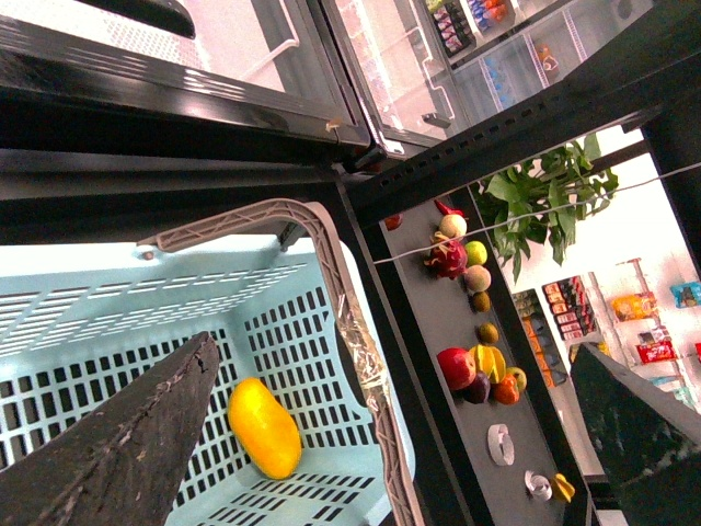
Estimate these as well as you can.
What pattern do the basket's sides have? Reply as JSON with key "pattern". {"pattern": "rows of slots"}
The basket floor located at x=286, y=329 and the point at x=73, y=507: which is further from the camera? the basket floor located at x=286, y=329
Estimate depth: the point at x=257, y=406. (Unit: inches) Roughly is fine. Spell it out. twenty-one inches
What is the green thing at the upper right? A leafy plant
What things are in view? A pale basket with a yellow mango-like fruit, assorted fruits on a dark surface, a leafy plant, rolls of tape, and colourful packets on shelves.
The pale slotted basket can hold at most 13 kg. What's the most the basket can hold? The pale slotted basket can hold at most 13 kg.
